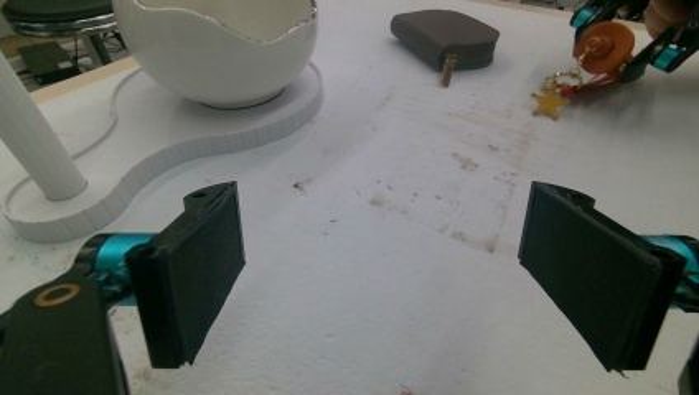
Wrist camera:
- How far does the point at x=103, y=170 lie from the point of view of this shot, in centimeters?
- Its depth is about 21.7 cm.
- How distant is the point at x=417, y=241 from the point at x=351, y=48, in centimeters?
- Roughly 29.0 cm.
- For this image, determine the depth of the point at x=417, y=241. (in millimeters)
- Around 196 mm.
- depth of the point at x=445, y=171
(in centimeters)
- Looks like 24.3 cm.
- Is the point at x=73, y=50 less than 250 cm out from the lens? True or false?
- true
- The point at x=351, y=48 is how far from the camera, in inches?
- About 16.1 in.
